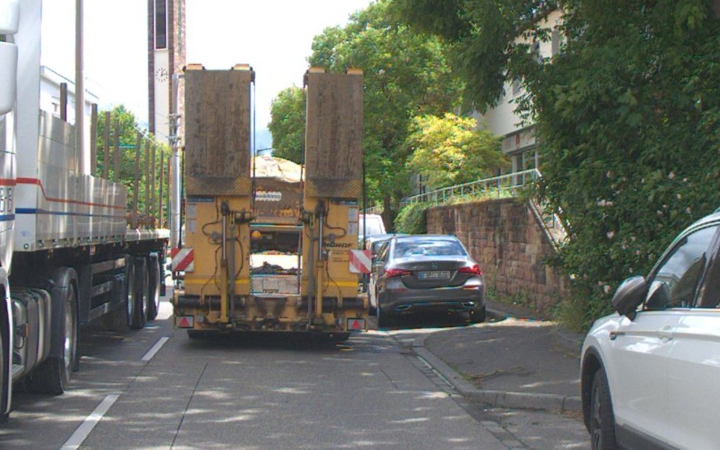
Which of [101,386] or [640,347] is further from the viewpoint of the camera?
[101,386]

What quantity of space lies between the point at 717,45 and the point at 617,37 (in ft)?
8.88

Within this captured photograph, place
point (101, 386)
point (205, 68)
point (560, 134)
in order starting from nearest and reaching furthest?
point (101, 386)
point (560, 134)
point (205, 68)

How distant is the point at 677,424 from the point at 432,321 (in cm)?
1443

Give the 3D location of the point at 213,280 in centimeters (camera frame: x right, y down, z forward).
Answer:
(-184, 67, 1508)

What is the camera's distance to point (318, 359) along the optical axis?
14942 mm

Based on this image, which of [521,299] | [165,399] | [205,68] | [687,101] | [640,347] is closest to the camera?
[640,347]

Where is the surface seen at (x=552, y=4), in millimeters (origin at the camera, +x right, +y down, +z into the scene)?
(2154, -2361, 13717)

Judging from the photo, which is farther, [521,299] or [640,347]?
[521,299]

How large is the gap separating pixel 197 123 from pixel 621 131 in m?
5.16

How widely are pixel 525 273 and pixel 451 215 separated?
868 centimetres

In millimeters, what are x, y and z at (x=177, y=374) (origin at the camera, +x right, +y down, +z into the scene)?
(-1993, 1551, 13109)

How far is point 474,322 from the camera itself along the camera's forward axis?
2011 cm

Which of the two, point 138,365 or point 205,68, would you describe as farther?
point 205,68

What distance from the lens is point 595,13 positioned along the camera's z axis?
44.9 ft

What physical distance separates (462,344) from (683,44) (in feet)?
15.6

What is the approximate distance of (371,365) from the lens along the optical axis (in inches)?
562

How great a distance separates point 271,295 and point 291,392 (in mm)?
3872

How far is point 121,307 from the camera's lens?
50.4 ft

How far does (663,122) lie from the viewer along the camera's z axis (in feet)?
43.4

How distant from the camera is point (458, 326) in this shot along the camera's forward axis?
64.2ft

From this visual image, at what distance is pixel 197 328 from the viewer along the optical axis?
15233 millimetres

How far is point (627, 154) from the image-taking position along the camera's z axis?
1313cm
